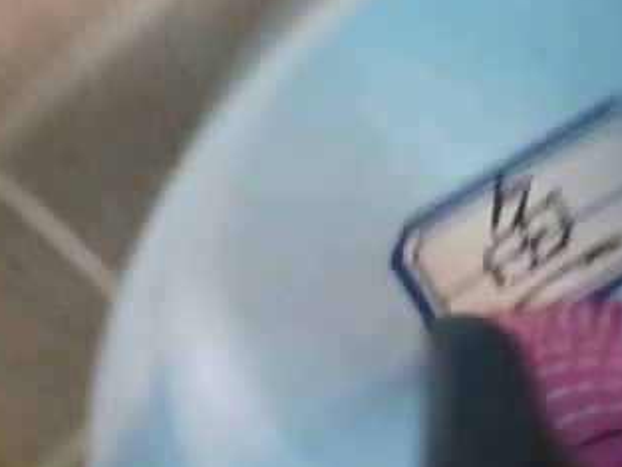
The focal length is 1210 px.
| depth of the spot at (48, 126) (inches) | 6 |
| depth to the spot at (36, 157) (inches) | 6 |
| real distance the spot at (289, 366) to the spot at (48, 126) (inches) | 2 |
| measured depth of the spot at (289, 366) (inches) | 6 |
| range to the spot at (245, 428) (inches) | 6 |
